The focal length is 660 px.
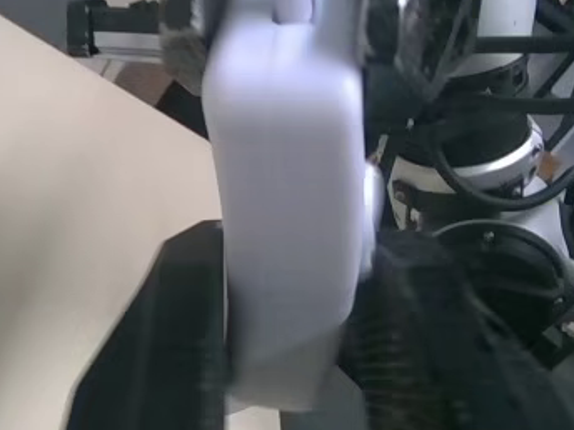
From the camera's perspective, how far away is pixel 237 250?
7.4cm

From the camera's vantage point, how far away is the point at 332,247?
7.3 cm

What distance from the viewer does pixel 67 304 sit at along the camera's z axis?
1.020 ft

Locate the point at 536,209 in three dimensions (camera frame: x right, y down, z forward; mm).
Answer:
(109, -3, 297)

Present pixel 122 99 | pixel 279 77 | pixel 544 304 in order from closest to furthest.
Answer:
pixel 279 77 → pixel 544 304 → pixel 122 99

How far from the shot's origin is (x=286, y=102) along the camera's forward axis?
6.5cm

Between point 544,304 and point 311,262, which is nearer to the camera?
point 311,262

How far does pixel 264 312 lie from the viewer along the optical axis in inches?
3.05

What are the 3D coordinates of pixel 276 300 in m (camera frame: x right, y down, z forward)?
(-0.001, 0.010, 0.077)

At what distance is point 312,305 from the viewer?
0.08 metres

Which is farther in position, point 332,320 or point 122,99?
point 122,99

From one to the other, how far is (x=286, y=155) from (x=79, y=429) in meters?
0.03

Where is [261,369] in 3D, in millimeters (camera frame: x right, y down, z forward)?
(-3, 19, 83)

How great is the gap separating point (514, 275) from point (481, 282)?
15 mm

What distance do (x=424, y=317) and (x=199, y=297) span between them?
0.93 inches

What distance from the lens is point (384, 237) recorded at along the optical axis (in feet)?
0.27

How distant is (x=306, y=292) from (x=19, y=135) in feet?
1.27

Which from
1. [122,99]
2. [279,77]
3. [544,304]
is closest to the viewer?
[279,77]

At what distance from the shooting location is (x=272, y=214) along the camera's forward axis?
71mm

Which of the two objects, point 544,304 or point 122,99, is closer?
point 544,304

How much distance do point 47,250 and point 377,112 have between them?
29.6 cm

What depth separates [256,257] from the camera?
74mm
